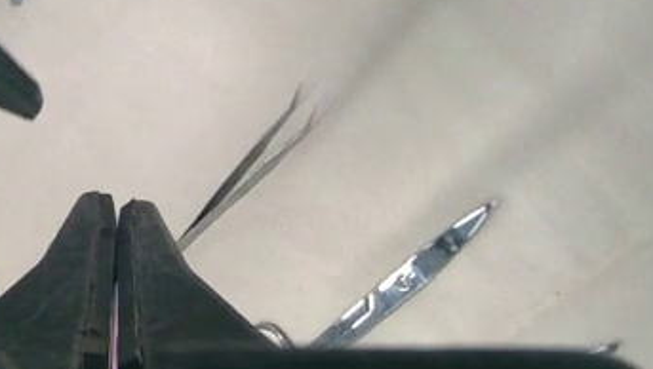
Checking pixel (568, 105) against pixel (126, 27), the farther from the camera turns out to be pixel (126, 27).
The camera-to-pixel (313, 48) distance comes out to 334mm.
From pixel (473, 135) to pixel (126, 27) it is 185mm.
